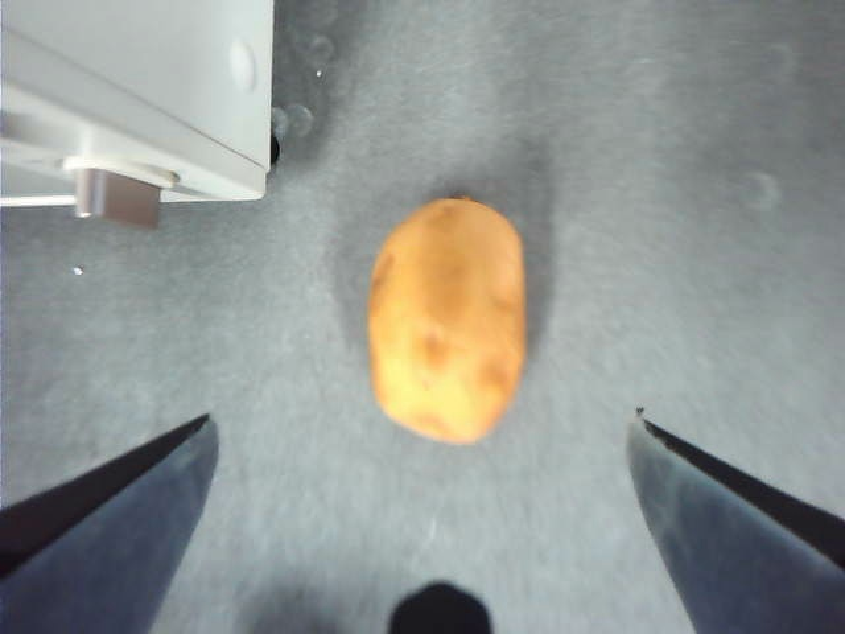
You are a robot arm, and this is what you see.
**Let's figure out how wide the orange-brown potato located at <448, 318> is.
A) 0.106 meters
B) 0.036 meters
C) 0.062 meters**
C

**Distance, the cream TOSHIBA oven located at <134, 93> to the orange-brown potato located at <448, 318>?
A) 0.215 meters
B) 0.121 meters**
B

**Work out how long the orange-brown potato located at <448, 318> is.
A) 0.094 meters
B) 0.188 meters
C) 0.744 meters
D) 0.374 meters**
A

